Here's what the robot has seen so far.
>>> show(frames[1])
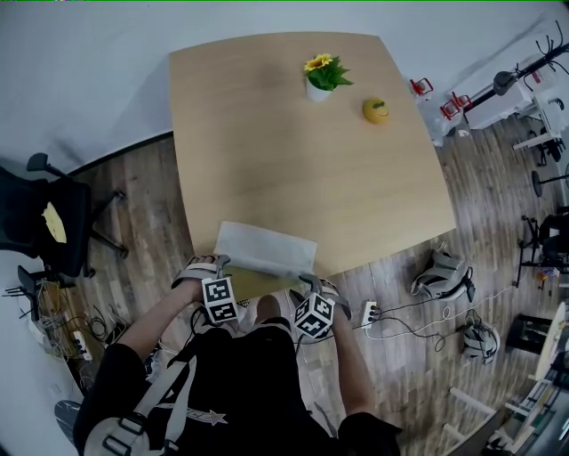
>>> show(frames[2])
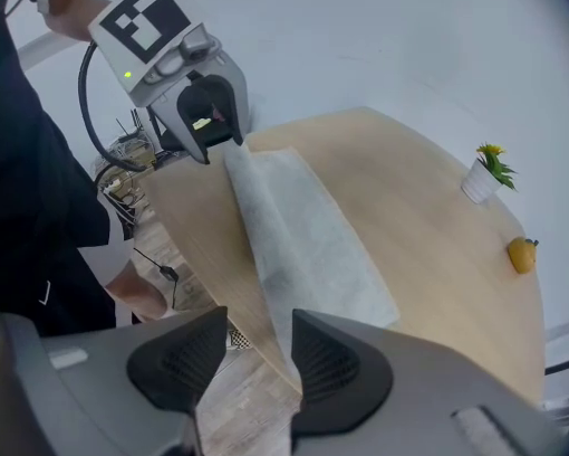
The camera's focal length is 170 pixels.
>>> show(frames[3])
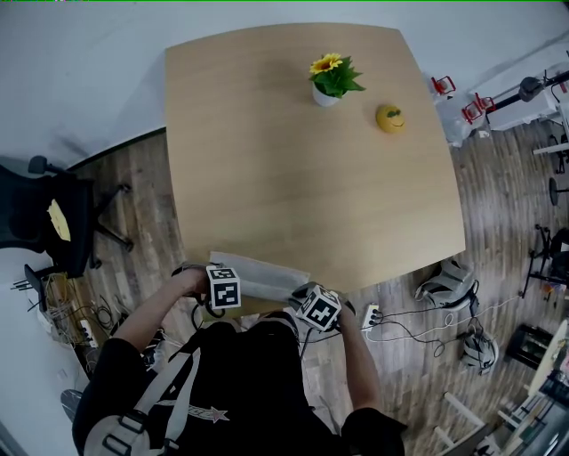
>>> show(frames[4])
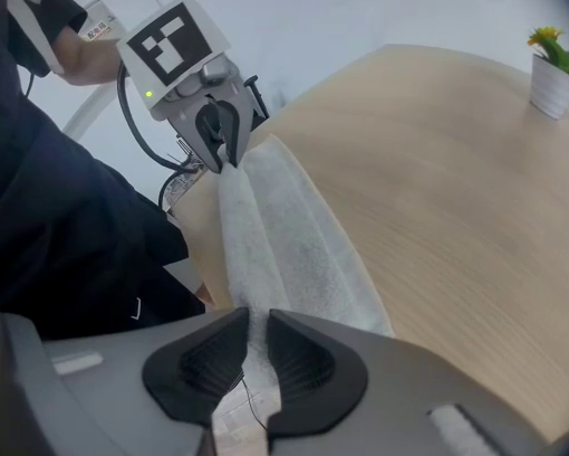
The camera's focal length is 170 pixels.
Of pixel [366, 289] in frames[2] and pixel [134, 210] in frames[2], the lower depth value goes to pixel [366, 289] in frames[2].
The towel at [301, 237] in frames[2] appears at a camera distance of nineteen centimetres.
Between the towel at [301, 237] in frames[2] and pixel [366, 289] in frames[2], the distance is nine centimetres.
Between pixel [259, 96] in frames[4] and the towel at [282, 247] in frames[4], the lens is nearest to the towel at [282, 247] in frames[4].
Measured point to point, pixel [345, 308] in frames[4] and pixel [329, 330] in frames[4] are five centimetres apart.
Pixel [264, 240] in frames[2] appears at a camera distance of eighteen centimetres.
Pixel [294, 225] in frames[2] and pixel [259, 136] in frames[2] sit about twenty-four centimetres from each other.
